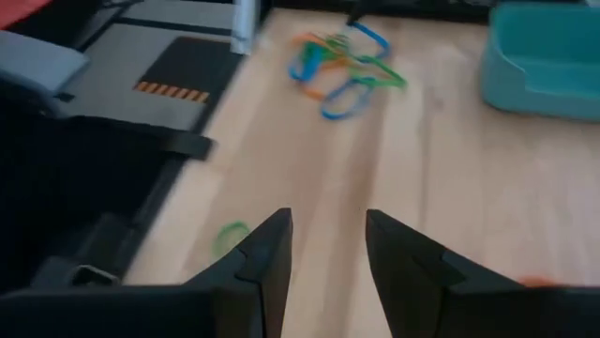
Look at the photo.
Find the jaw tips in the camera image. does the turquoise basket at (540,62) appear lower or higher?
In the camera image, the turquoise basket at (540,62) appears higher than the jaw tips.

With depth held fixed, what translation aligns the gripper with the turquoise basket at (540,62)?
Go 26.0 centimetres to the right and 5.1 centimetres up.

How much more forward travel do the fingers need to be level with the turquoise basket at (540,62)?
Something like 26.9 centimetres.

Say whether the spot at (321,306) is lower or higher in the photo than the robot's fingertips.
In the photo, the spot at (321,306) appears lower than the robot's fingertips.

